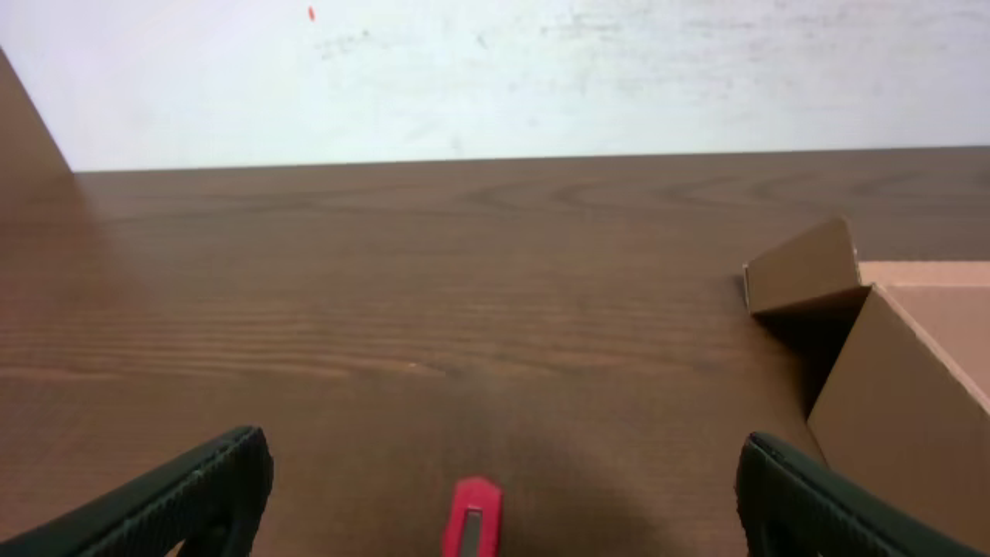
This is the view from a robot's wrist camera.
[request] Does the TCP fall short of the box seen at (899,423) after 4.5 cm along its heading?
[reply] yes
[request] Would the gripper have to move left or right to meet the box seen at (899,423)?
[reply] right
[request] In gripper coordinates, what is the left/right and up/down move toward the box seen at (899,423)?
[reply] right: 17.4 cm / down: 7.9 cm
